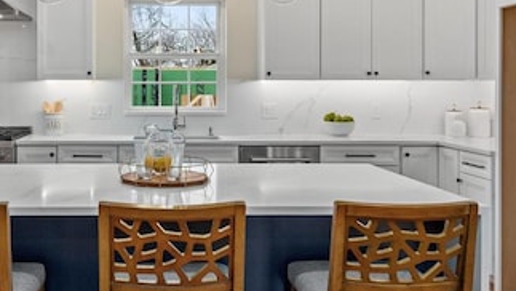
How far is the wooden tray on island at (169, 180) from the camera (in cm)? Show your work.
Edge pixels: (120, 180), (209, 179)
Physical span ≈ 36.6 cm
Span in pixels = √((209 - 120)² + (180 - 179)²) = 89 px
Focal length ≈ 650 px
Depth = focal length × physical span / span in pixels = 650 × 36.6 / 89 = 267.3 cm
